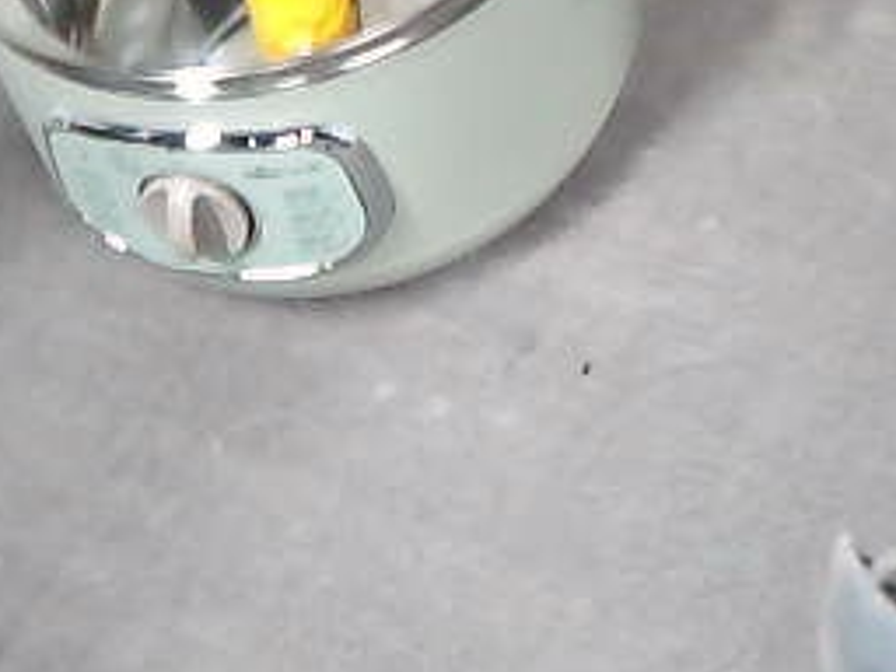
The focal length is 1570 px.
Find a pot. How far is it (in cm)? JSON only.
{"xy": [355, 166], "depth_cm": 50.8}
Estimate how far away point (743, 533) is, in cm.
52.0
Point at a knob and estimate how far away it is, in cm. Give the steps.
Pixel: (201, 218)
Endpoints: (158, 176), (235, 253)
Size in the image = sqrt((235 - 158)^2 + (253 - 176)^2) = 109 px
True size ≈ 3.8 cm
Distance from the camera = focal length * true size / size in the image = 1570 * 3.8 / 109 = 54.7 cm
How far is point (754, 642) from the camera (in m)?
0.50
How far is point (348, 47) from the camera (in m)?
0.48
